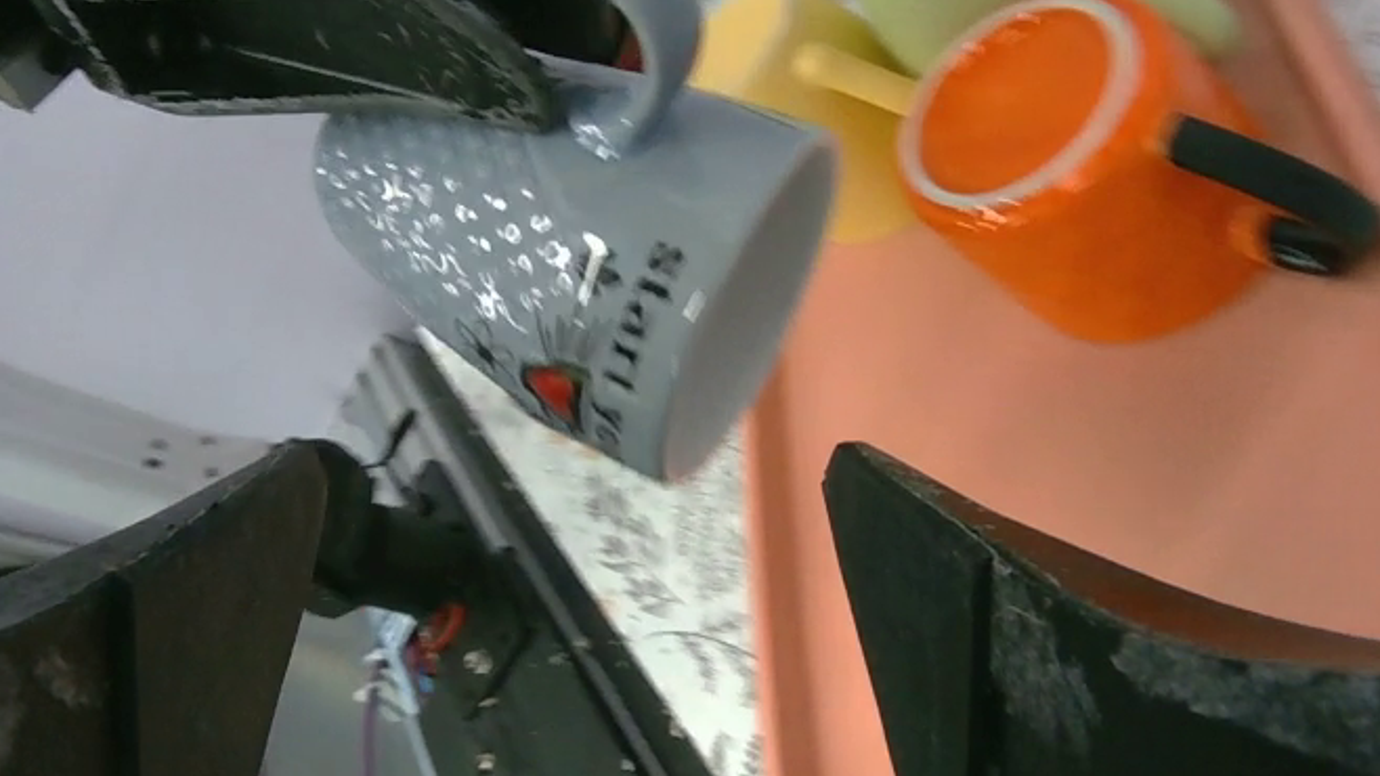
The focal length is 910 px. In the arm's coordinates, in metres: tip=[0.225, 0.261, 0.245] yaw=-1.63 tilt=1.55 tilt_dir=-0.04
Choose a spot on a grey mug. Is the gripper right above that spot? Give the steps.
Grey mug: pixel (575, 256)
Where the gripper would land: (598, 472)
Gap right in the picture ≈ 0.021 m (as if seen from straight overhead; perspective puts the point's pixel left of the landing spot)
Gap up in the picture ≈ 0.020 m
Picture right, in the arm's axes = (cos(yaw), sin(yaw)) = (cos(-1.63), sin(-1.63)) = (-0.059, -0.998)
Picture up, in the arm's axes = (-sin(yaw), cos(yaw)) = (0.998, -0.059)
Move = gap right × picture right + gap up × picture up = 0.021 × (-0.059, -0.998) + 0.020 × (0.998, -0.059) = (0.019, -0.022) m
New position = tip + move = (0.225, 0.261) + (0.019, -0.022) = (0.244, 0.239) m
Length of the move = √(0.019² + (-0.022)²) = 0.029 m
Lined up (within 0.02 m)? 0.029 ≥ 0.02, so no
